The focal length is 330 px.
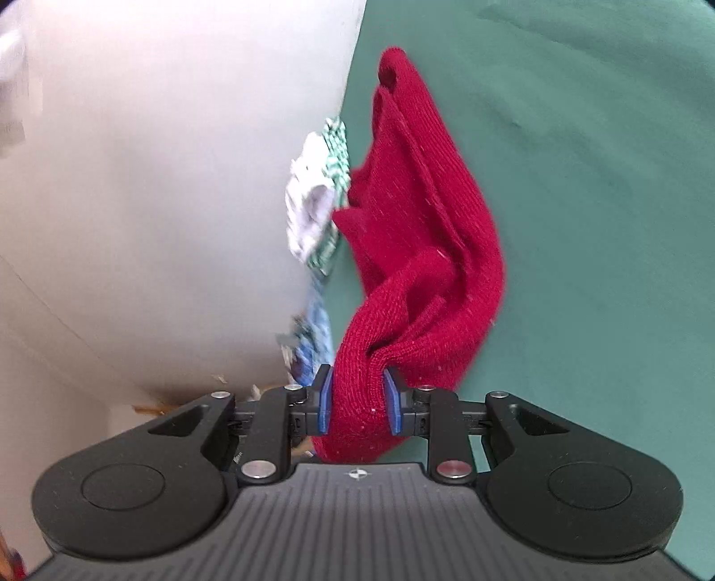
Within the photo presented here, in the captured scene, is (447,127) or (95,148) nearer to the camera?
(447,127)

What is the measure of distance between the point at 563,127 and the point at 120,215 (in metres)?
0.987

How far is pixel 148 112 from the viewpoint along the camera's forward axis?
20.76 inches

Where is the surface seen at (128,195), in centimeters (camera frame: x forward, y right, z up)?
(68.7, -61.6, 25.8)

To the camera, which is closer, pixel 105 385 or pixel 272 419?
pixel 272 419

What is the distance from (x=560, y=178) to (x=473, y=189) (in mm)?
75

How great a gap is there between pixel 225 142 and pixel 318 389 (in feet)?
2.395

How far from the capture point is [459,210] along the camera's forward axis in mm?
223

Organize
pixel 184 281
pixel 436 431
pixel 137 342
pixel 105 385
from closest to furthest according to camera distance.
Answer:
pixel 436 431
pixel 184 281
pixel 137 342
pixel 105 385

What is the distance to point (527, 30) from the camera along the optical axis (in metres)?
0.146

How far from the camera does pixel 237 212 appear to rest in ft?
2.750

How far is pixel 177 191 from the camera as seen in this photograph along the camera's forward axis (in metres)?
0.728

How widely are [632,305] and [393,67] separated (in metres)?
0.305

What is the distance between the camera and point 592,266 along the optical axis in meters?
0.139

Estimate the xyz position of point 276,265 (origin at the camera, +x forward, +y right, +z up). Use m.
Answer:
(1.051, -0.283, 0.092)

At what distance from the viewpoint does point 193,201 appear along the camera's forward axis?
0.770m

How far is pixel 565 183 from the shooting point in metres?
0.151

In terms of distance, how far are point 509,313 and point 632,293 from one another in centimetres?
9.3

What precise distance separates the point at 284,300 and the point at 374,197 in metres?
0.961

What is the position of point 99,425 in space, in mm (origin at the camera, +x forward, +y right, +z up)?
(1800, -2016, -998)

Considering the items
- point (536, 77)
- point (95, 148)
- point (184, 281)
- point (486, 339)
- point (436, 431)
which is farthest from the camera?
point (184, 281)

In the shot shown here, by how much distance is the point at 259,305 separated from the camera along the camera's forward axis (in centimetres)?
122.0

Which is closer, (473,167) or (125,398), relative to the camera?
(473,167)
